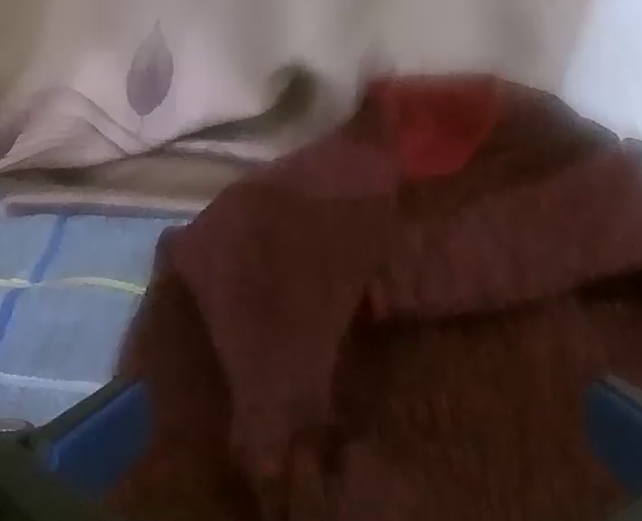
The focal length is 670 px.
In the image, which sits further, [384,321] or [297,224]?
[297,224]

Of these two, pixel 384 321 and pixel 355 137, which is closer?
pixel 384 321

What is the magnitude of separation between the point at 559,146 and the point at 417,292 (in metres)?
0.263

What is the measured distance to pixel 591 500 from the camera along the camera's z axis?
288 mm

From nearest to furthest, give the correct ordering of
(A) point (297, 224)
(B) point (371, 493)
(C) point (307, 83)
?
(B) point (371, 493), (A) point (297, 224), (C) point (307, 83)

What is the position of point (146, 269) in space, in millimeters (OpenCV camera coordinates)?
(-130, 7, 494)

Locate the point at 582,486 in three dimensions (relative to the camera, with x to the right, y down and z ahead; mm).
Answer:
(123, 110, 295)

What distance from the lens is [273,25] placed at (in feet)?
1.818

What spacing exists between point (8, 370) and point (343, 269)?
22.1cm

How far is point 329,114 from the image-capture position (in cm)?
61.9

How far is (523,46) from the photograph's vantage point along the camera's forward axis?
23.03 inches

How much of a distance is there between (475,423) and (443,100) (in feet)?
1.173

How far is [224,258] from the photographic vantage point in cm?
42.8

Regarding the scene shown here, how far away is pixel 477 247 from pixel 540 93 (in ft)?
0.736

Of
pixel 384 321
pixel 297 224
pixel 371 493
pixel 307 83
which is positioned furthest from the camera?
pixel 307 83

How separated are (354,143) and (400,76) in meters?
0.091

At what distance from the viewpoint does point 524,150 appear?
58.9 centimetres

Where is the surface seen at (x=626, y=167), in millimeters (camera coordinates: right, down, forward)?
(276, -83, 565)

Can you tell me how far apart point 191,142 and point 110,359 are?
0.288 meters

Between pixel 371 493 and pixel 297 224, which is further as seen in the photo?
pixel 297 224

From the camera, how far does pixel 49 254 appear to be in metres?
0.498

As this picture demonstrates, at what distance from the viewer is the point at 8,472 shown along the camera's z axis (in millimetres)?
81

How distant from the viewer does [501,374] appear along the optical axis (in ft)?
1.211
